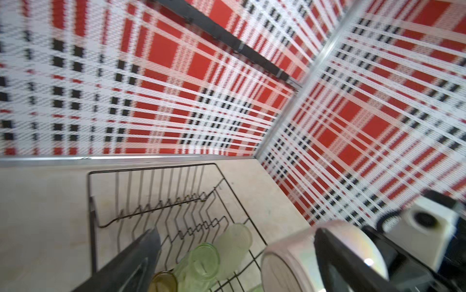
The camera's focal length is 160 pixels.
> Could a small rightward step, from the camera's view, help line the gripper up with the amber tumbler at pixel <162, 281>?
No
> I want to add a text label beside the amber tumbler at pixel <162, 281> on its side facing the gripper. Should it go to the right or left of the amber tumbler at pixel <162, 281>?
Right
